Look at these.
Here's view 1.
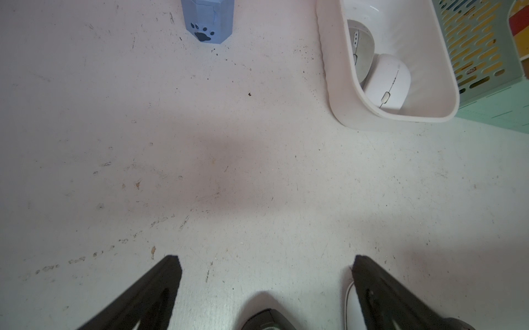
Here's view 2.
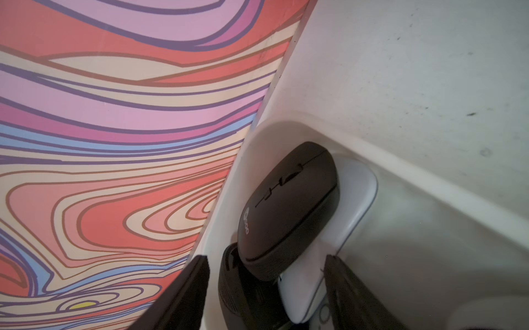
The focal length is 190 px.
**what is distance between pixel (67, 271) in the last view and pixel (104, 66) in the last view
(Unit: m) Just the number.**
0.282

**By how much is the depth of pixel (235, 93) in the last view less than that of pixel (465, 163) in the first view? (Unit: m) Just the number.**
0.065

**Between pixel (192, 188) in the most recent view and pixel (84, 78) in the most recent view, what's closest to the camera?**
pixel (84, 78) in the most recent view

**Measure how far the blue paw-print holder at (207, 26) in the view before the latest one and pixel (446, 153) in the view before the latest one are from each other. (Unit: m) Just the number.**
0.396

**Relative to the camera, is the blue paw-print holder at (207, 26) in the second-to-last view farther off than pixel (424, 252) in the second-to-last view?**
No

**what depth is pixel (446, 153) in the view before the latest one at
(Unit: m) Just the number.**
0.299

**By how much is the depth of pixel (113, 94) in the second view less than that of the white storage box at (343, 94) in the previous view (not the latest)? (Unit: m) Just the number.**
0.040

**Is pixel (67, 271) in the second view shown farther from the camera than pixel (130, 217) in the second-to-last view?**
Yes

